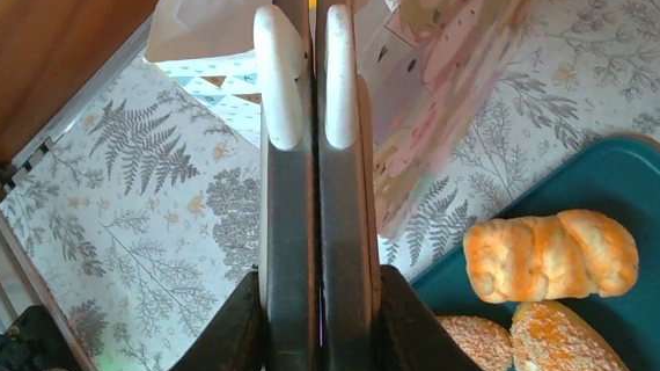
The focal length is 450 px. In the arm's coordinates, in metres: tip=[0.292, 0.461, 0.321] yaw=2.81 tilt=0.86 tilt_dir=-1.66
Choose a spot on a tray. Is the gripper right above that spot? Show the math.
Tray: pixel (603, 187)
Where the gripper would land: (319, 289)
Gap right in the image ≈ 0.150 m
Gap up in the image ≈ 0.082 m
Image right, in the arm's axes = (cos(yaw), sin(yaw)) = (cos(2.81), sin(2.81)) = (-0.946, 0.326)
Image up, in the arm's axes = (-sin(yaw), cos(yaw)) = (-0.326, -0.946)
Move = gap right × image right + gap up × image up = 0.150 × (-0.946, 0.326) + 0.082 × (-0.326, -0.946) = (-0.169, -0.029) m
Goal = tip + move = (0.292, 0.461) + (-0.169, -0.029) = (0.123, 0.432) m
Length of the move = √((-0.169)² + (-0.029)²) = 0.171 m
Lined up (within 0.02 m)? 0.171 ≥ 0.02, so no
